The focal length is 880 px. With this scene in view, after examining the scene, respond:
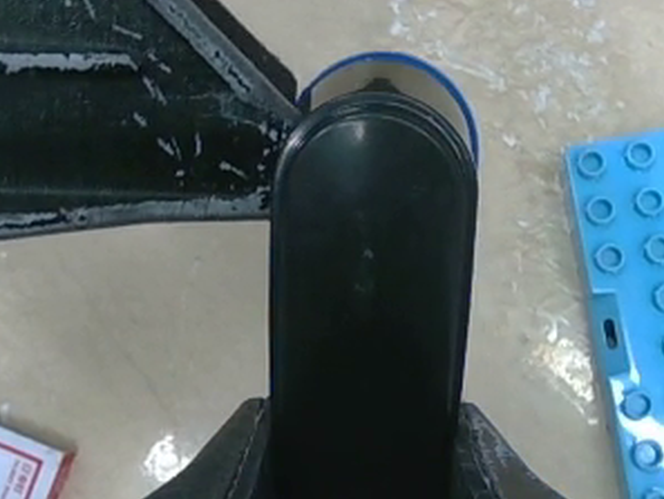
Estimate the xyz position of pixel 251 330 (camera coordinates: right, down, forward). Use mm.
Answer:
(-29, 29, 316)

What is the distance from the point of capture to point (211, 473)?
0.350 ft

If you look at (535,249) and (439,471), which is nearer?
(439,471)

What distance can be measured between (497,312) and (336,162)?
203 millimetres

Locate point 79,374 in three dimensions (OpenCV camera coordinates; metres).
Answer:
(-0.092, 0.046, 0.323)

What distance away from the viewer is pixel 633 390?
0.27 metres

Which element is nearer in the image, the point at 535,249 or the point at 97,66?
the point at 97,66

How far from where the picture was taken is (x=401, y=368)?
11.9 cm

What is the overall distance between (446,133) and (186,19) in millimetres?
41

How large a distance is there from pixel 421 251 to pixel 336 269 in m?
0.01

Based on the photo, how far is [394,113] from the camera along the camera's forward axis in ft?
0.36

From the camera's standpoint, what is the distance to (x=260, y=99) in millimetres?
134

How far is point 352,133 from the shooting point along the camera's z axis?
110 mm

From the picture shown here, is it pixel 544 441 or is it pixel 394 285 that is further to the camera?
pixel 544 441

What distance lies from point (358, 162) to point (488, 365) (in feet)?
0.67

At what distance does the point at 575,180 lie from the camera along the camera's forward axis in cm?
28.9

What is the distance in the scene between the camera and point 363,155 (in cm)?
11.1

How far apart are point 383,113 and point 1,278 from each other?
260 millimetres

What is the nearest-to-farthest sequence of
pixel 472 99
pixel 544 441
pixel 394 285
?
pixel 394 285 < pixel 544 441 < pixel 472 99

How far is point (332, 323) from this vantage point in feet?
0.39

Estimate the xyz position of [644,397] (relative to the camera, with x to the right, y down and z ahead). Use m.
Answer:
(0.099, 0.047, 0.271)

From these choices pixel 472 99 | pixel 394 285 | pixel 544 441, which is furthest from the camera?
pixel 472 99

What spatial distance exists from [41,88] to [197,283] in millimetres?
199
